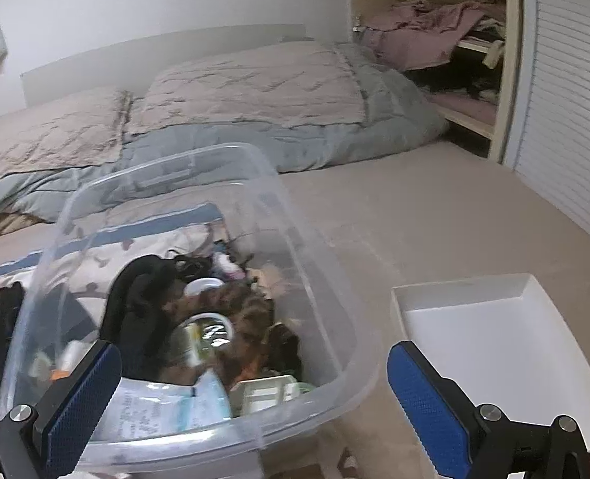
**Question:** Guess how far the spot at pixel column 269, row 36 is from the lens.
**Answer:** 112 cm

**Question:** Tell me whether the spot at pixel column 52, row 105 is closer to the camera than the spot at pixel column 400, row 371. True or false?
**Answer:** false

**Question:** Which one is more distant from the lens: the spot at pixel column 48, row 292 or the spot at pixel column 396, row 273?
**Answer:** the spot at pixel column 396, row 273

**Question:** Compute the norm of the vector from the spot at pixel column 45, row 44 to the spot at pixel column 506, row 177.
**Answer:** 158 cm

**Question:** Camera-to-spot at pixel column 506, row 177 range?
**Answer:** 76 cm

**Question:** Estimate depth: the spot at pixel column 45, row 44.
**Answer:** 75 cm

